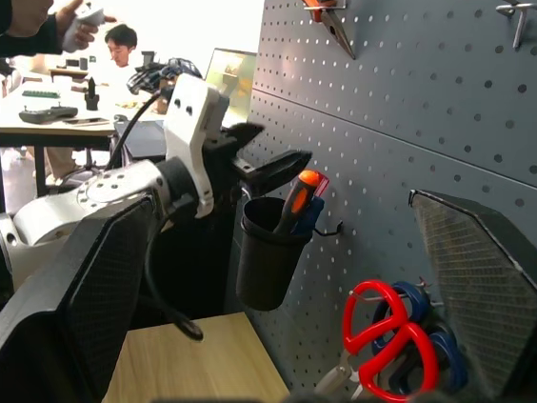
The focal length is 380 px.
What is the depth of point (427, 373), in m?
0.254
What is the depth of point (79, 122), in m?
1.279
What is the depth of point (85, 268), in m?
0.068
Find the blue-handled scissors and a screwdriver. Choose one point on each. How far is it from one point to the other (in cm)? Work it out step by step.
Blue-handled scissors: pixel (452, 362), depth ≈ 25.7 cm
Screwdriver: pixel (308, 181), depth ≈ 39.7 cm
Gap in the image plane ≈ 14.6 cm
Depth gap = 39.7 - 25.7 = 14.0 cm
Distance = sqrt(gap in the image plane^2 + depth gap^2) = sqrt(14.6^2 + 14.0^2) = 20.2 cm
